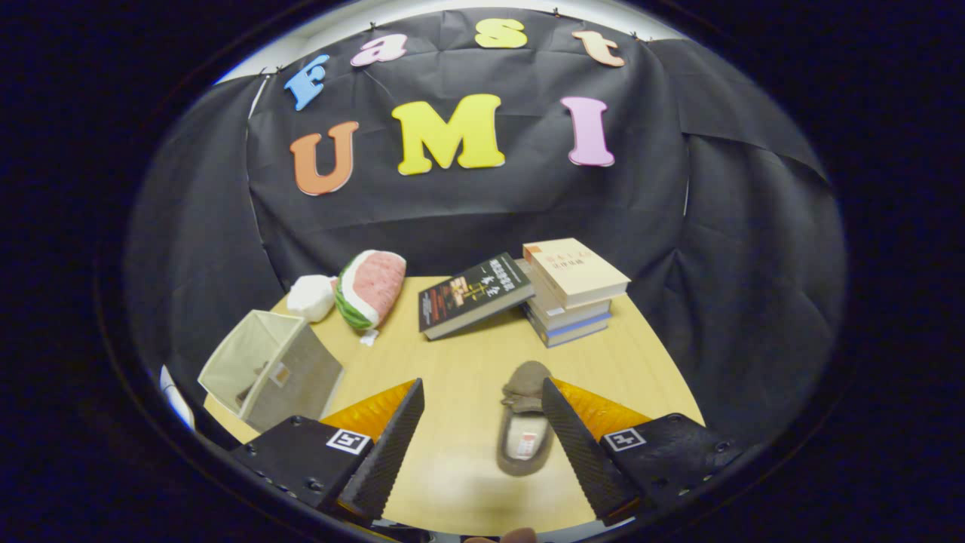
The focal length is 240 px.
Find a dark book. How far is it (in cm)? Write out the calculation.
Pixel: (473, 294)
Edges: (418, 321), (524, 272)
Size in pixels = √((524 − 418)² + (321 − 272)²) = 117 px
Actual size ≈ 26.2 cm
Distance from the camera = focal length × actual size ÷ size in pixels = 240 × 26.2 ÷ 117 = 53.7 cm
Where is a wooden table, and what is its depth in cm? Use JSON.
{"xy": [467, 362], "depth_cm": 44.9}
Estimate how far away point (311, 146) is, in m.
0.609
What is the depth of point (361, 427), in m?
0.076
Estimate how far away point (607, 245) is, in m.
0.818
